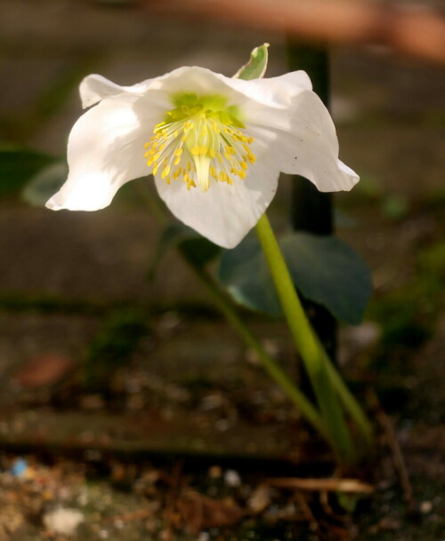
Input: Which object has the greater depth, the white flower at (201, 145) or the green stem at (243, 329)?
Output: the green stem
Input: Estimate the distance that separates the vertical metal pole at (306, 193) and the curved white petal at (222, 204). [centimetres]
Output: 4.4 cm
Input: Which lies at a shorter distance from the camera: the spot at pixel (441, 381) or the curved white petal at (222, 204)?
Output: the curved white petal at (222, 204)
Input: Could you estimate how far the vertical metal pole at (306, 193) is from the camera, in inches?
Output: 13.2 in
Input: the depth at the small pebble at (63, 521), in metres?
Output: 0.344 m
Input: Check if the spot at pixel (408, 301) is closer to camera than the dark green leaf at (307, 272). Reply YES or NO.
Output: NO
